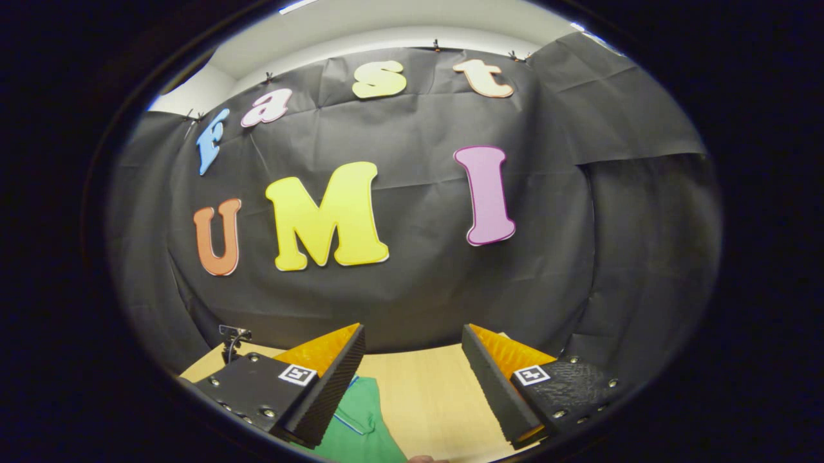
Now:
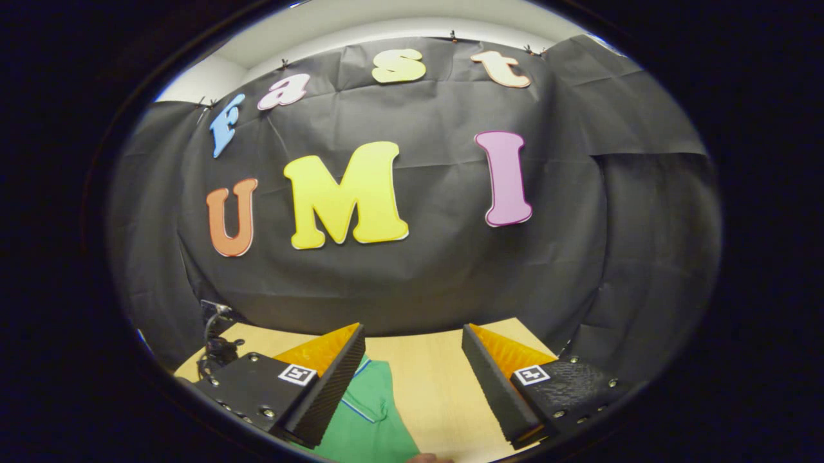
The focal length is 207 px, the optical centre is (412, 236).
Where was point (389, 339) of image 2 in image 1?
[377, 356]
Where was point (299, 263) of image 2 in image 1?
[283, 284]
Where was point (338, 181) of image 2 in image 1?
[318, 204]
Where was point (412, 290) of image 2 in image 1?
[395, 310]
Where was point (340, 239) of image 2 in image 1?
[322, 262]
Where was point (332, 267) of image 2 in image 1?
[315, 288]
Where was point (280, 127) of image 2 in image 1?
[262, 145]
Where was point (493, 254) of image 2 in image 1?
[476, 272]
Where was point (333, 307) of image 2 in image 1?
[319, 327]
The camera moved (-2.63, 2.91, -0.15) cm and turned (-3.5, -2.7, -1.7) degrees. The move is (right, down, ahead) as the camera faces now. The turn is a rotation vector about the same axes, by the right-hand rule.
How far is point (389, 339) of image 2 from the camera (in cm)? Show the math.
In image 1: (377, 356)
Lens distortion: too large to triangulate
Estimated depth ≈ 56.8 cm
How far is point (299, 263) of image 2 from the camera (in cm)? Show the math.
In image 1: (283, 284)
Lens distortion: too large to triangulate
Estimated depth ≈ 54.5 cm
